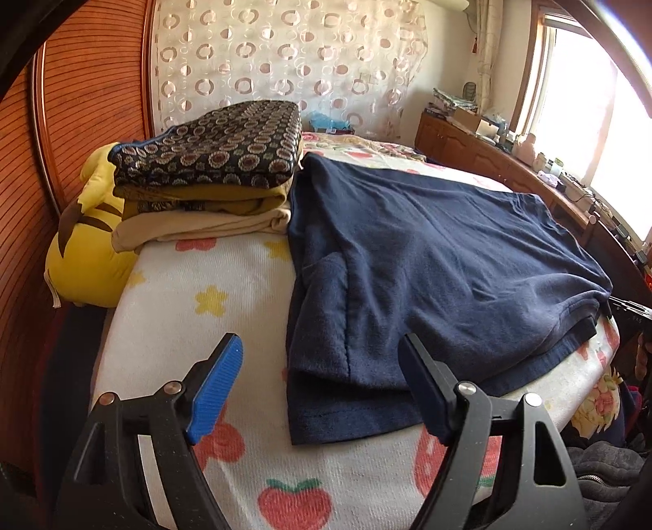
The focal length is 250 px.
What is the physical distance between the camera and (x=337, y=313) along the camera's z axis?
0.136m

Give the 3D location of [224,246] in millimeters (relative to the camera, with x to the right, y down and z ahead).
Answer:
(-79, -23, 195)

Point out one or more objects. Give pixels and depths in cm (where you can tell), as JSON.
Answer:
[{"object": "yellow plush toy", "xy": [90, 245]}, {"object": "fruit-print blanket", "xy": [228, 294], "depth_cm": 16.4}, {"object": "navy T-shirt", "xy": [428, 261], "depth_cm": 18.3}]

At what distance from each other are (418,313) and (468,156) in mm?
1841

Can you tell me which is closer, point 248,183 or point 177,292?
point 177,292

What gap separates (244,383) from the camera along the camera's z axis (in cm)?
12.2

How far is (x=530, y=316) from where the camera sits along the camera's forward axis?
145 millimetres

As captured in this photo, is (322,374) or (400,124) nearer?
(322,374)

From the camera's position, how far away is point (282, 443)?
0.333 ft

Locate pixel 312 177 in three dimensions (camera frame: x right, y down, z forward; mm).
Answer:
(-9, -100, 248)

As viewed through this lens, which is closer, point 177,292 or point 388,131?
point 177,292

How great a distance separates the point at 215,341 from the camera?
0.452ft

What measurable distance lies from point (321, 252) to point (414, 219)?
0.351 ft

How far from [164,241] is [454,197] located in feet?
1.178

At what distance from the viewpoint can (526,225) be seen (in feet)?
0.947

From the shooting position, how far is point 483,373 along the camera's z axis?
0.125 m

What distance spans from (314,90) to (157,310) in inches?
81.62

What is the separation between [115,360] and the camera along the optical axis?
113mm
